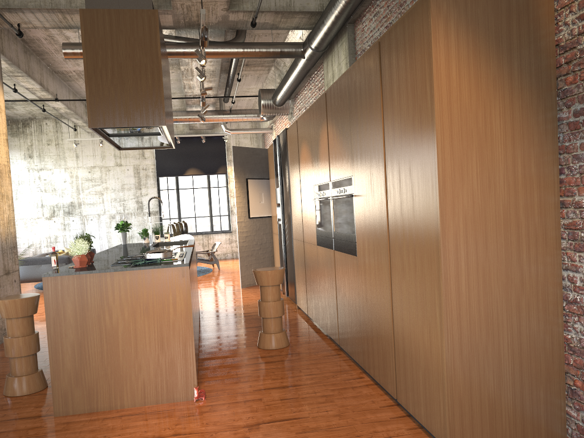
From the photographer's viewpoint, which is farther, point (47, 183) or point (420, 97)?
point (47, 183)

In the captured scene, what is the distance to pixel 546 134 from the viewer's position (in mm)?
3312

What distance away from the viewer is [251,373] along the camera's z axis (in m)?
5.29

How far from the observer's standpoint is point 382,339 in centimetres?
440

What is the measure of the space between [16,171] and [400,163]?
16.7m

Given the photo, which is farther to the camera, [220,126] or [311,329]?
[220,126]

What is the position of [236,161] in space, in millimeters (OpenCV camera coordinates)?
(-1206, -1626, 11075)

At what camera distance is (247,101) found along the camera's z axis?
54.4 ft

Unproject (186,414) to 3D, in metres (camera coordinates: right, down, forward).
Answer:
(-0.90, 1.53, 4.30)

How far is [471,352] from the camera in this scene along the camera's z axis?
3282 millimetres

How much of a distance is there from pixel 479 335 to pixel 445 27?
1971 millimetres

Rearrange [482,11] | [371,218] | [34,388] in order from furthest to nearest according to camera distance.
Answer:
1. [34,388]
2. [371,218]
3. [482,11]

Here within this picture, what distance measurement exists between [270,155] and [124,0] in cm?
613

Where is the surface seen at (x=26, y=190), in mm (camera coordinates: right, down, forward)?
(-8973, -1525, 17086)

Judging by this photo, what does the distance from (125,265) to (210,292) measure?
20.1 ft

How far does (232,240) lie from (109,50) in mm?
14084

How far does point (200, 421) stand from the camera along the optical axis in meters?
4.16

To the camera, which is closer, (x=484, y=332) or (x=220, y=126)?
(x=484, y=332)

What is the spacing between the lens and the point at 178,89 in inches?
567

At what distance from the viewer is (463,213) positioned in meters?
3.23

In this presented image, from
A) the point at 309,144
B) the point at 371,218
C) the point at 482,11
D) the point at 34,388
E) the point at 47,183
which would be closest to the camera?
the point at 482,11

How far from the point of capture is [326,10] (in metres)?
6.93

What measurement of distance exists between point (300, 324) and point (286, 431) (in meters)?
3.51
